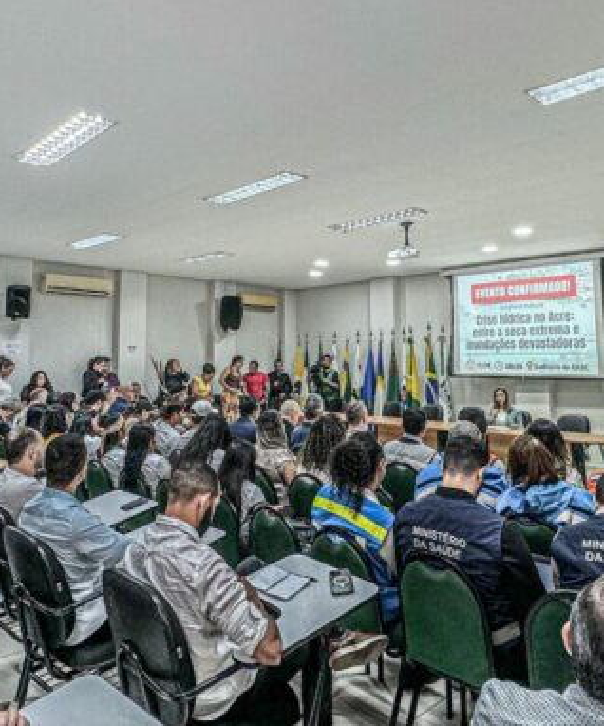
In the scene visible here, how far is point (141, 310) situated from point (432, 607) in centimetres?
937

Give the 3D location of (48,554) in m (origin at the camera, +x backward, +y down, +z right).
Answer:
(-2.21, 0.71, -0.95)

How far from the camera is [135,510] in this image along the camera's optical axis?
332 cm

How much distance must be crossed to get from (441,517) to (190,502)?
1.02 meters

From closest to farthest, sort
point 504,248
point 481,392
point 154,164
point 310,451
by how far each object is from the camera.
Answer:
point 310,451 < point 154,164 < point 504,248 < point 481,392

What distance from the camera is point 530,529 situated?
286cm

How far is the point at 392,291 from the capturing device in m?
11.6

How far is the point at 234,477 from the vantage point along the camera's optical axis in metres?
3.62

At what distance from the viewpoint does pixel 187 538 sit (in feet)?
6.33

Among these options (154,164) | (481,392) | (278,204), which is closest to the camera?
(154,164)

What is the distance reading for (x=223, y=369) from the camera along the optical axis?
12195 mm

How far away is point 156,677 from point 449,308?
9.64 meters

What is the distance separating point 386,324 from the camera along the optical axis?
11668mm

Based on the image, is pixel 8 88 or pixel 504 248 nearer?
pixel 8 88

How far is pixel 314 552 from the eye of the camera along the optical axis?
2689mm

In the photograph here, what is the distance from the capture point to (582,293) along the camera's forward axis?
8710 millimetres

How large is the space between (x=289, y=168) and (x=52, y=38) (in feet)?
7.95

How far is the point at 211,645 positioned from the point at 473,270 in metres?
9.00

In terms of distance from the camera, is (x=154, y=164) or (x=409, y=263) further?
(x=409, y=263)

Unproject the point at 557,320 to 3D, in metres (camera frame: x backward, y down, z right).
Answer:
(-9.02, -0.68, 3.86)

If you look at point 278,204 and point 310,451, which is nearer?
point 310,451

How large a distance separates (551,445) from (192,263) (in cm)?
748

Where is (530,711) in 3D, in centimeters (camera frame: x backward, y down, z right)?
(-120, 65, 43)
